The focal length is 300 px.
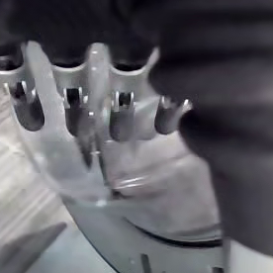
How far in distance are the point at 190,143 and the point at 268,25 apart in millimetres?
28

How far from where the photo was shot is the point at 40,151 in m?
0.208

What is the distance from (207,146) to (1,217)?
0.590m

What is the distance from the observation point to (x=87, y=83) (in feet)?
0.470

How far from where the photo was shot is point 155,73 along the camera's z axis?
0.229 ft

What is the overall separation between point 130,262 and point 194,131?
271mm

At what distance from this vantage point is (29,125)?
173 mm

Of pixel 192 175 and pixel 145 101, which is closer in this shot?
pixel 145 101

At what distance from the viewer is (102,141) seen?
207 mm

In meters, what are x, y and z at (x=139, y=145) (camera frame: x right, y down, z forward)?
(0.002, 0.007, 0.206)

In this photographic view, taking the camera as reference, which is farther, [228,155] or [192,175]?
[192,175]

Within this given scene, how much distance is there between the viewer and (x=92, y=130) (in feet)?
0.653

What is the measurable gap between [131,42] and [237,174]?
4.3 centimetres

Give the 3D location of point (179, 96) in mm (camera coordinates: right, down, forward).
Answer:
(9, -8, 68)

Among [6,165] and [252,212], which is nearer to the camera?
[252,212]

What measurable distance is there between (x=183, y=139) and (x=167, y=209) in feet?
0.549

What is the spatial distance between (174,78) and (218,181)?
1.05 inches

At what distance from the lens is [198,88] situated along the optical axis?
0.208 feet

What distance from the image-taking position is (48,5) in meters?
0.075

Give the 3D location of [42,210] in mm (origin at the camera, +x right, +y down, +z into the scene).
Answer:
(-203, 157, 612)

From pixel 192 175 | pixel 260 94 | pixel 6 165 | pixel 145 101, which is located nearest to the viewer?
pixel 260 94

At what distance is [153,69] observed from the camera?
0.232 feet

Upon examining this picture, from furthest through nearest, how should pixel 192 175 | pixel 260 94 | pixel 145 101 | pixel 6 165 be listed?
pixel 6 165 → pixel 192 175 → pixel 145 101 → pixel 260 94
